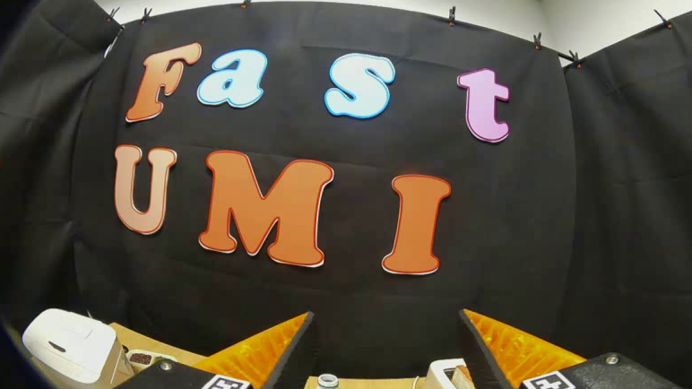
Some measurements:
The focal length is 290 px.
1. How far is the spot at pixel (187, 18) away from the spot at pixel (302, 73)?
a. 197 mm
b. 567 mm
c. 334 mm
b.
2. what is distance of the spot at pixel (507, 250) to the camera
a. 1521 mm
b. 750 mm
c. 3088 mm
b.
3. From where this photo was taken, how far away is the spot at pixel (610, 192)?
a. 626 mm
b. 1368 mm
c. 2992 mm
a.
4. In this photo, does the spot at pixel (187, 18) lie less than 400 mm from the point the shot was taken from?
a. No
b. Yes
a.
